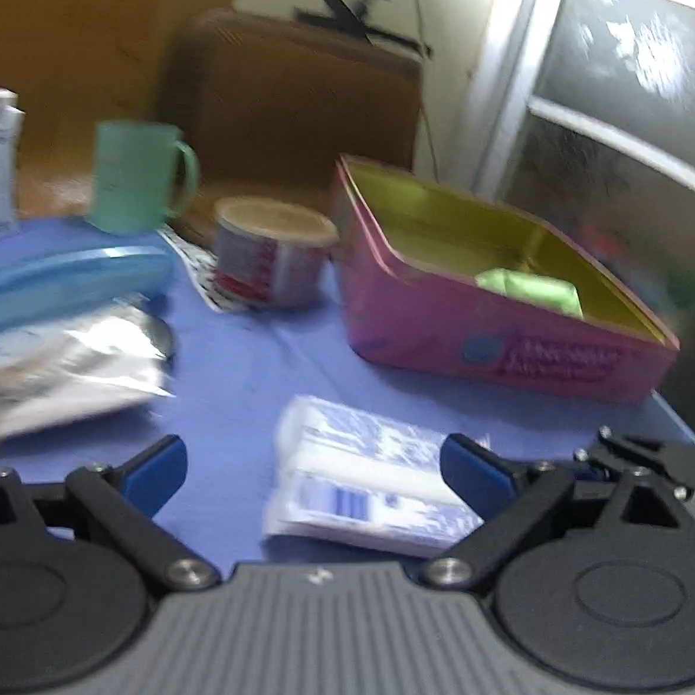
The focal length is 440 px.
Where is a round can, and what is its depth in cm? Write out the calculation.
Pixel: (274, 252)
Edges: (213, 239), (323, 267)
Apparent size = sqrt((323 - 213)^2 + (267 - 239)^2) = 114 px
True size: about 7.9 cm
Distance from the camera = focal length * true size / apparent size = 440 * 7.9 / 114 = 30.5 cm
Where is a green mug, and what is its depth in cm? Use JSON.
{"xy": [137, 174], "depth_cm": 35.0}
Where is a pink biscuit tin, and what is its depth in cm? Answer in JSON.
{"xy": [485, 346], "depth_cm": 27.0}
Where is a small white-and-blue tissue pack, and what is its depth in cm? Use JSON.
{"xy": [356, 482], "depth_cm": 17.5}
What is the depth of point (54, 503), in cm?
8.0
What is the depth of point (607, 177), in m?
0.50
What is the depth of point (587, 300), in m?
0.45
